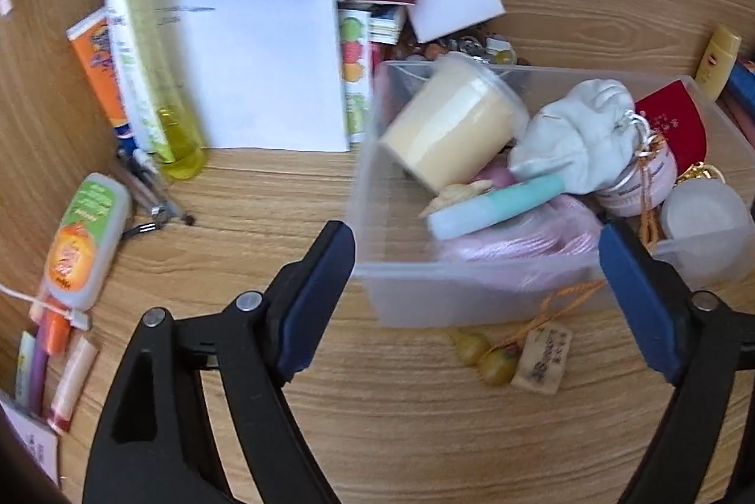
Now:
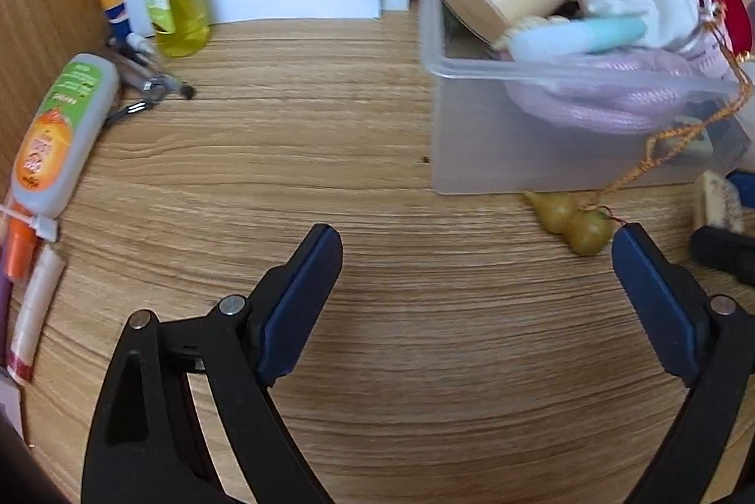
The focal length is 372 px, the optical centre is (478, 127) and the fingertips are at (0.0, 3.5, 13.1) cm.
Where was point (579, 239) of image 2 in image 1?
[485, 373]
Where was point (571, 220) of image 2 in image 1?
[478, 359]
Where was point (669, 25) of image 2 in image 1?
[595, 171]
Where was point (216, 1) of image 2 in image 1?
[208, 128]
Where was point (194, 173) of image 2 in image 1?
[199, 293]
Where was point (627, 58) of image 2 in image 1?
[530, 231]
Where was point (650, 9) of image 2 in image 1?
[576, 158]
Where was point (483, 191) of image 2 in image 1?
[420, 325]
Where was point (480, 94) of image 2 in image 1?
[393, 280]
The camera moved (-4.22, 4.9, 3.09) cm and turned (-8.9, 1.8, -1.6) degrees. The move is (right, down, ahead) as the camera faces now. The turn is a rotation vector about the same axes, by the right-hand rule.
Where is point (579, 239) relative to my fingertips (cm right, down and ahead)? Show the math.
In image 1: (485, 373)
Lens distortion: large, but it mostly cancels out here
With the camera's turn undone = (485, 373) rotated by (8.9, -1.8, 1.6) degrees = (468, 297)
Disparity in x = 468 - 579 = -111 px
Pixels from centre = 468 - 478 = -10 px
Depth = (focal length * move right - pixels from centre * move ahead) / disparity = (372 * (-4.22) - (-10) * 3.09) / (-111) = (-1569.84 - (-30.9)) / (-111) = -1538.94 / (-111) = 13.9 cm
Right of the camera: about 4.0 cm
Down from the camera: about 4.4 cm
From the fingertips = (right, down, depth) - fingertips = (4.0, 4.4, 13.9) - (0.0, 3.5, 13.1) = (4.0, 0.9, 0.8) cm
Is that point where the fingertips would close? maybe
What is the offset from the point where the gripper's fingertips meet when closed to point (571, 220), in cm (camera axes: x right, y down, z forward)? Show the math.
In image 1: (478, 359)
Lens distortion: large, but it mostly cancels out here
With the camera's turn undone = (478, 359) rotated by (8.9, -1.8, 1.6) degrees = (462, 285)
Disparity in x = 462 - 571 = -109 px
Pixels from centre = 462 - 478 = -16 px
Depth = (focal length * move right - pixels from centre * move ahead) / disparity = (372 * (-4.22) - (-16) * 3.09) / (-109) = (-1569.84 - (-49.44)) / (-109) = -1520.4 / (-109) = 13.9 cm
Right of the camera: about 3.6 cm
Down from the camera: about 3.6 cm
From the fingertips = (right, down, depth) - fingertips = (3.6, 3.6, 13.9) - (0.0, 3.5, 13.1) = (3.6, 0.1, 0.8) cm
Is that point where the fingertips would close? maybe
